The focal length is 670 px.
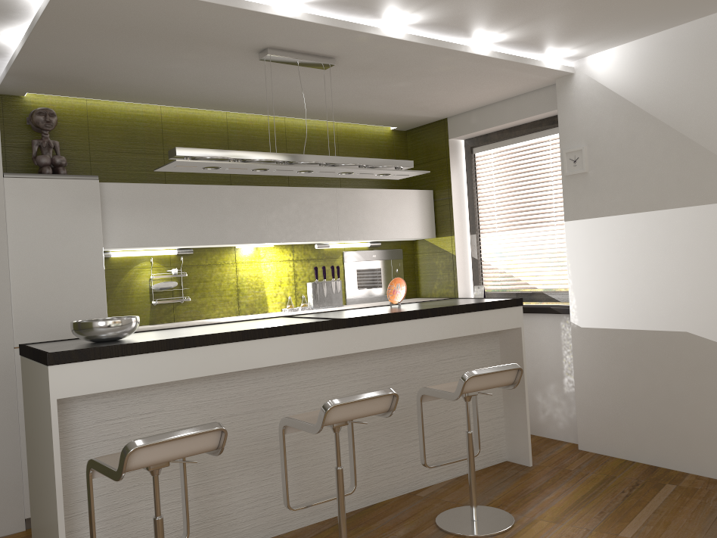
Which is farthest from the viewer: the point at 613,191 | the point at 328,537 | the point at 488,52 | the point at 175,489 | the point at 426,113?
the point at 426,113

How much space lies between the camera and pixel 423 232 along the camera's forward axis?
5972mm

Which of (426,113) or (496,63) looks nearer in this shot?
(496,63)

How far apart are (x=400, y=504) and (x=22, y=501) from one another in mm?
2201

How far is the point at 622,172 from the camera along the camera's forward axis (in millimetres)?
4409

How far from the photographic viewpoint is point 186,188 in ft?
15.4

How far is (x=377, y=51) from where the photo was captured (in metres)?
3.93

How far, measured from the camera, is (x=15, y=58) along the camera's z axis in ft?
12.1

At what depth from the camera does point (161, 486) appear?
3249mm

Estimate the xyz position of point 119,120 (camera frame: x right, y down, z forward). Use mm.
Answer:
(-1699, -1052, 4783)

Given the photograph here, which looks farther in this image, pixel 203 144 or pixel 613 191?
pixel 203 144

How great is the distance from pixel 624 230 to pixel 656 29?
126 cm

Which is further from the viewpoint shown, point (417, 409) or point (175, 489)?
point (417, 409)

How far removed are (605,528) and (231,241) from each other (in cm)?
305

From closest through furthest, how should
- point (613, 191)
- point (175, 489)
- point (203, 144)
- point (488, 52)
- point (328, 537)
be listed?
point (175, 489) → point (328, 537) → point (488, 52) → point (613, 191) → point (203, 144)

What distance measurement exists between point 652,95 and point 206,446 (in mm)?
3436

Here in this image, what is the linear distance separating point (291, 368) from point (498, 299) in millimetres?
1635

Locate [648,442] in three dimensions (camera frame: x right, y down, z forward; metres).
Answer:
(1.90, 1.13, 4.36)

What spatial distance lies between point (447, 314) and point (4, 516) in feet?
9.26

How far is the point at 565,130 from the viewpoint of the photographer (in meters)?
4.76

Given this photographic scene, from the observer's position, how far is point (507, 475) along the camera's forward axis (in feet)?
14.2

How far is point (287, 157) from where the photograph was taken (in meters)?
3.81

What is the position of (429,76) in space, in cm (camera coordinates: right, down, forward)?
(48, -130, 454)
